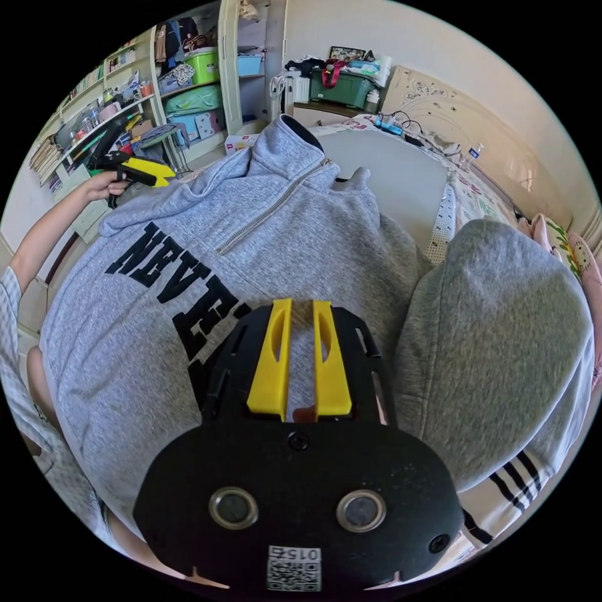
> Can you tell if the surface at <264, 207> is more than 18 cm away from the camera? Yes or no?
Yes
> Calculate the distance from the surface at <251, 159> to the surface at <407, 187>. Answer in centimeters.
47.0
> So how far away from us is the surface at <387, 172> in this picture? Answer in centimeters.
46.5
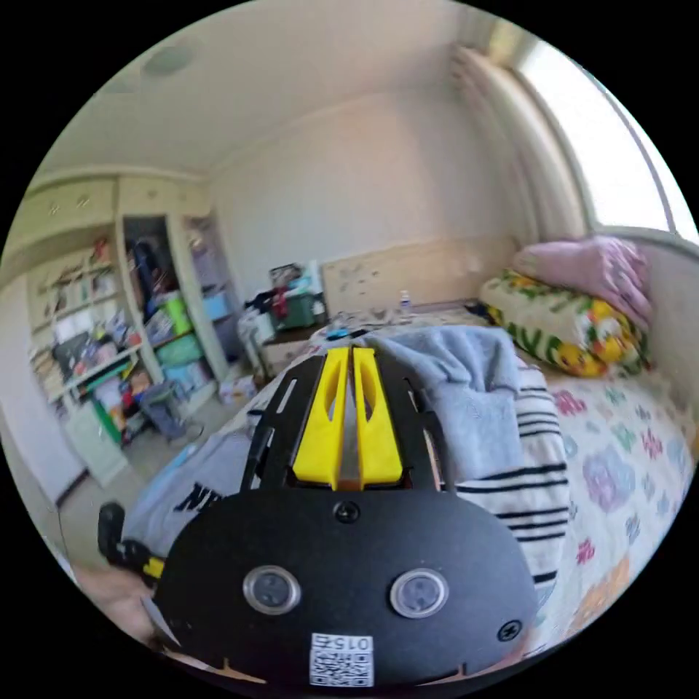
> Can you tell if the surface at <247, 397> is more than 500 cm away from the camera? Yes or no?
No
> Calculate the distance from the surface at <370, 320> to the surface at <254, 303>. Answer in centimeters.
159.4
> So how far away from us is the surface at <191, 360> in this picture? Answer in centimeters.
248.2
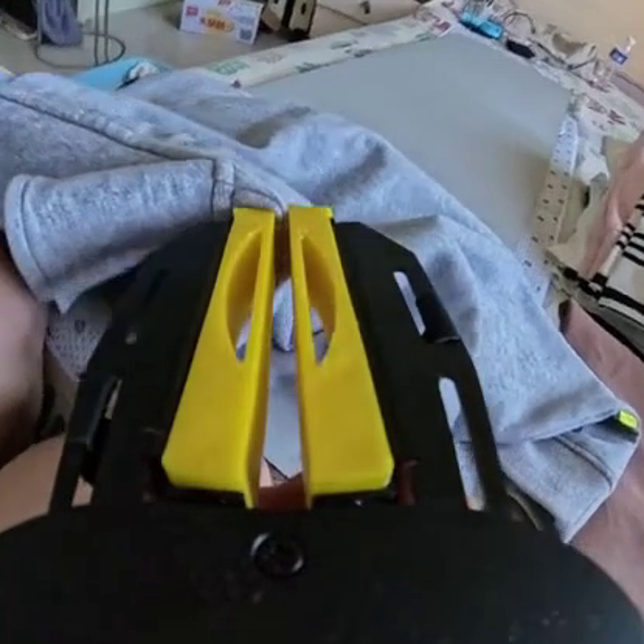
> Can you tell if the surface at <626, 412> is more than 100 cm away from the camera? Yes or no?
No
> Calculate the distance from the surface at <626, 523> to the surface at <134, 33>. Answer in centimeters.
298.1
> So how far away from us is the surface at <626, 523> in this picture? Answer in centimeters.
41.2
